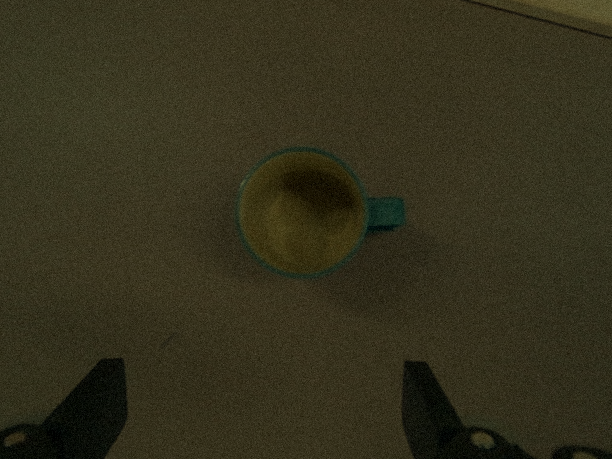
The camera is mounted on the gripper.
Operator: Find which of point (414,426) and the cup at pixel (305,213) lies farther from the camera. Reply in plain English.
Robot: The cup at pixel (305,213).
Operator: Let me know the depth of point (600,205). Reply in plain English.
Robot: The depth is 37.1 cm.
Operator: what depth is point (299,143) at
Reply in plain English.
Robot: That's 39.4 cm.
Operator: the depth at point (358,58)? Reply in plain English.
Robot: The depth is 39.5 cm.
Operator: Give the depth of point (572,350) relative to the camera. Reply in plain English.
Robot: About 36.4 cm.
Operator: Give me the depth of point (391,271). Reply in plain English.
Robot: I'd estimate 38.0 cm.
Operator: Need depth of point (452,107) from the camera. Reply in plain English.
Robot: Maybe 38.6 cm.
